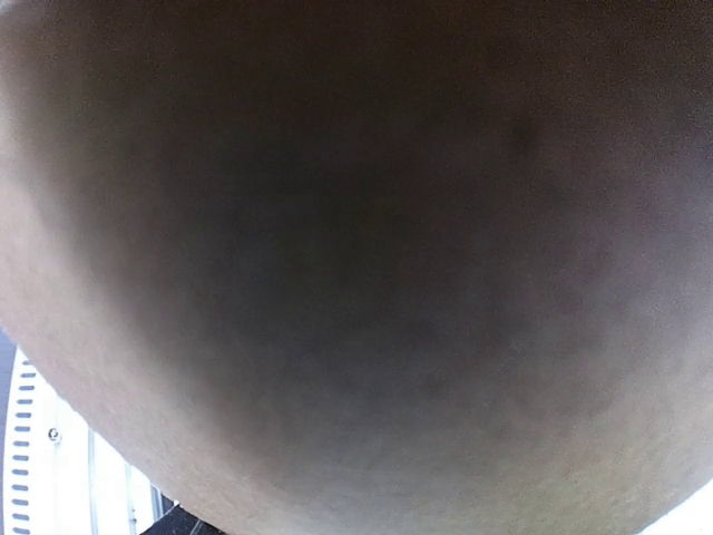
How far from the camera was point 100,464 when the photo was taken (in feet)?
0.629

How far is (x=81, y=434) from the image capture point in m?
0.200

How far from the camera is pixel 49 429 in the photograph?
0.193m
